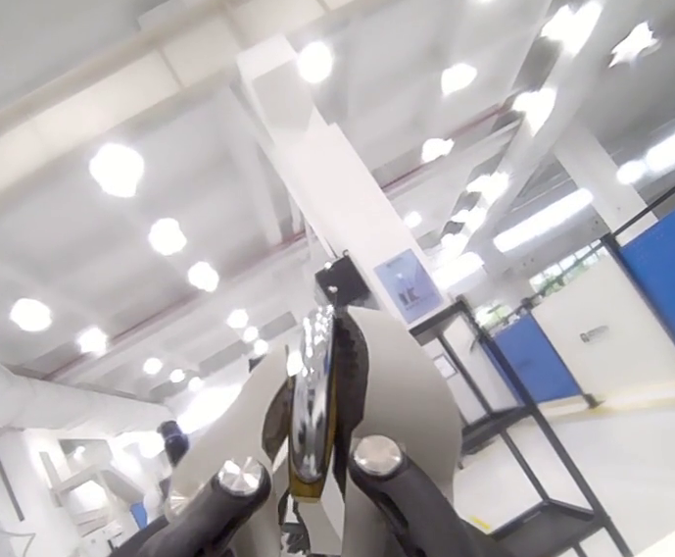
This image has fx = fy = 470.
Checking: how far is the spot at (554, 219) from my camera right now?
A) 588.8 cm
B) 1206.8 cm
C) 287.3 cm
A
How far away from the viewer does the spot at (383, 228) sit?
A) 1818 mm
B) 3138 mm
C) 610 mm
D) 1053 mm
B
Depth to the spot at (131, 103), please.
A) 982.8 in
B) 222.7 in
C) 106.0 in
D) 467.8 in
C
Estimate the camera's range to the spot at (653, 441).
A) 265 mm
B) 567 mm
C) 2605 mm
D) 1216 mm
C
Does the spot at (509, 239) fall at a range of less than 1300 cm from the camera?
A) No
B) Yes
B
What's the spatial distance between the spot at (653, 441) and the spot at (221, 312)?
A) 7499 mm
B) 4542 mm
B
